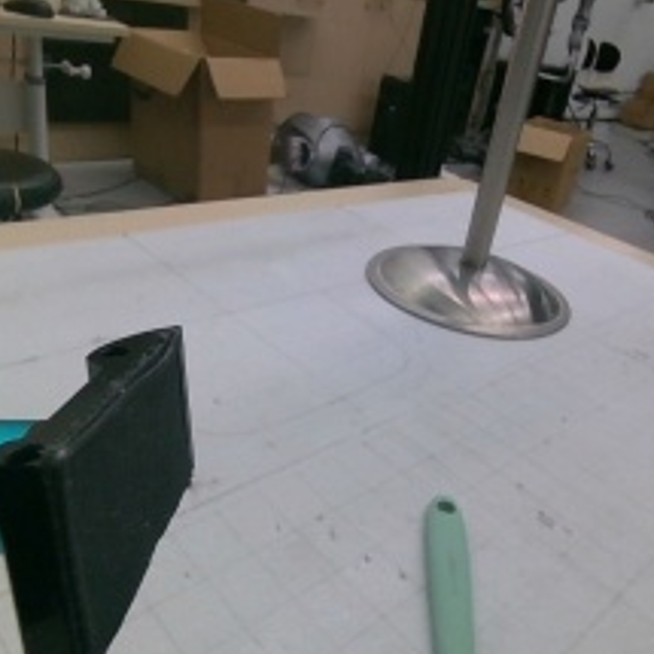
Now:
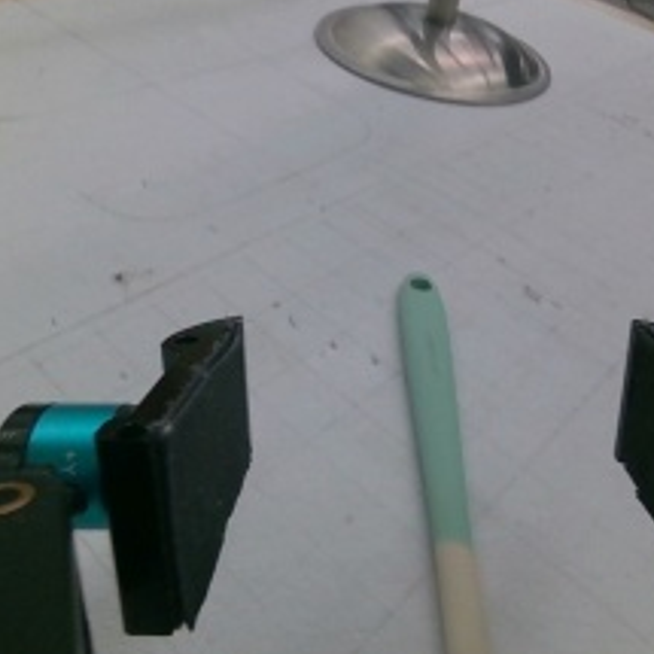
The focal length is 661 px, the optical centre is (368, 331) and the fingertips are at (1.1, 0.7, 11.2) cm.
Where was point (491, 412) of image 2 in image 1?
[504, 632]
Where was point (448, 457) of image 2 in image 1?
out of view
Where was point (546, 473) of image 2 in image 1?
out of view
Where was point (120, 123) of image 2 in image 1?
[200, 346]
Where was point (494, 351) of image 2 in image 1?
[509, 573]
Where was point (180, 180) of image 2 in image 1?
[246, 399]
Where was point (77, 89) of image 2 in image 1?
[167, 315]
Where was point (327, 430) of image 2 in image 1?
[357, 639]
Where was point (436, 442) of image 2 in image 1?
out of view
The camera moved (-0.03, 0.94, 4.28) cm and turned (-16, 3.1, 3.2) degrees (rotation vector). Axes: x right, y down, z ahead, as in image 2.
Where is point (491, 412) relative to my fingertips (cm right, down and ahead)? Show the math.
Same point in image 1: (504, 632)
Lens distortion: small
Without the rotation = (504, 632) rotated by (16, -3.1, -3.2) degrees = (468, 422)
Parallax in x = 468 - 491 = -23 px
Pixels from centre = 468 - 368 = 100 px
Depth = (focal length * move right - pixels from centre * move ahead) / parallax = (661 * (-0.03) - 100 * 4.28) / (-23) = (-19.83 - 428) / (-23) = -447.83 / (-23) = 19.5 cm
Right of the camera = (x - centre x) * depth / focal length = (491 - 368) * 19.5 / 661 = 3.6 cm
Down from the camera = (y - centre y) * depth / focal length = (412 - 331) * 19.5 / 661 = 2.4 cm
From the fingertips = (right, down, depth) - fingertips = (3.6, 2.4, 19.5) - (1.1, 0.7, 11.2) = (2.5, 1.7, 8.3) cm
Is that point where the fingertips would close? no
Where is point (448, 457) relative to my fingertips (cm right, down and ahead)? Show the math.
Same point in image 1: out of view, so can't triangulate
Depth: about 17.9 cm
Right of the camera = (x - centre x) * depth / focal length = (448 - 368) * 17.9 / 661 = 2.2 cm
Down from the camera = (y - centre y) * depth / focal length = (457 - 331) * 17.9 / 661 = 3.4 cm
From the fingertips = (right, down, depth) - fingertips = (2.2, 3.4, 17.9) - (1.1, 0.7, 11.2) = (1.1, 2.7, 6.7) cm
Is that point where the fingertips would close? no
